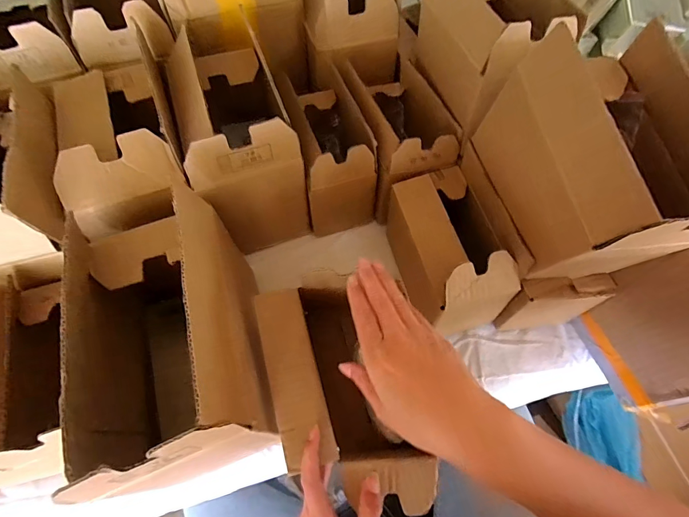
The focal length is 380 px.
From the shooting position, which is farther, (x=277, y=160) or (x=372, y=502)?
(x=277, y=160)

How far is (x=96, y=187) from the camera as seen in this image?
409mm

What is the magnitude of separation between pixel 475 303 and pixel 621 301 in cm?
16.1

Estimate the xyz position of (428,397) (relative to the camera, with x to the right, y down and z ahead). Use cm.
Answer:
(5.8, 9.6, 26.0)

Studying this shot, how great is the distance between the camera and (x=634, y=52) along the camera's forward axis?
1.008 ft

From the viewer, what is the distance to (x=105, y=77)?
19.70 inches

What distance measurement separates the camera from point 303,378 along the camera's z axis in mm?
364

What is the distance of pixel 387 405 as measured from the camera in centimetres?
28.0

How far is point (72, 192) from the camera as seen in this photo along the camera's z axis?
0.402m

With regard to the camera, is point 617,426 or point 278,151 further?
point 617,426

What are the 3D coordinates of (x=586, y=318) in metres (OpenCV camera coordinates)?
(0.305, 0.076, 0.475)

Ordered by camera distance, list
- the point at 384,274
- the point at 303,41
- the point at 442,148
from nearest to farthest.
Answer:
the point at 384,274, the point at 442,148, the point at 303,41

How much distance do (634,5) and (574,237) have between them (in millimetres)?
391

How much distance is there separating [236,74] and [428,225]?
1.111 ft

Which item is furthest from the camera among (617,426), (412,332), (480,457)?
(617,426)

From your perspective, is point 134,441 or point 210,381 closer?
point 210,381

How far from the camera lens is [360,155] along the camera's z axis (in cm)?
45.2

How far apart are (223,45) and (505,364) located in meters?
0.586

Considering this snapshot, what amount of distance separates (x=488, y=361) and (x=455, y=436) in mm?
258

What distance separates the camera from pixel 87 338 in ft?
1.040

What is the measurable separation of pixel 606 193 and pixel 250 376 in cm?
32.4

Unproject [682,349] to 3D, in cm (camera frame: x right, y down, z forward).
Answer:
(32.0, 8.6, 35.7)

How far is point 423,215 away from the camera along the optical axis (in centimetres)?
44.5
